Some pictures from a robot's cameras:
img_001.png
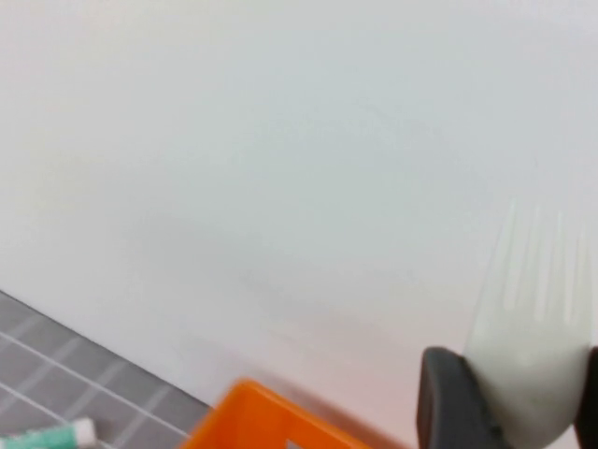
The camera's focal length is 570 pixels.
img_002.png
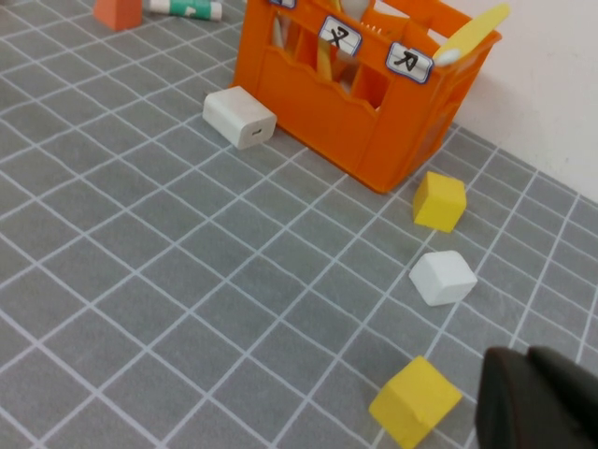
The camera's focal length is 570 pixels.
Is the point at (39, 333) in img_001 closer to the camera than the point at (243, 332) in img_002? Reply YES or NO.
NO

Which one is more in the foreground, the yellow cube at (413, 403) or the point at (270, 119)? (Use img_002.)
the yellow cube at (413, 403)

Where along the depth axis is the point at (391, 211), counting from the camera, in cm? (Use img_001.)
32.4cm

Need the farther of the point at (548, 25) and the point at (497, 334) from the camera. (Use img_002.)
the point at (548, 25)

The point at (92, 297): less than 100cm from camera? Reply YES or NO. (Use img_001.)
YES

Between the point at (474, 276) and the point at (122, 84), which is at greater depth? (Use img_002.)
the point at (122, 84)

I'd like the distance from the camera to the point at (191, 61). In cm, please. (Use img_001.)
32.7cm

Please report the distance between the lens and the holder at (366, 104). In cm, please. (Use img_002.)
49.1cm

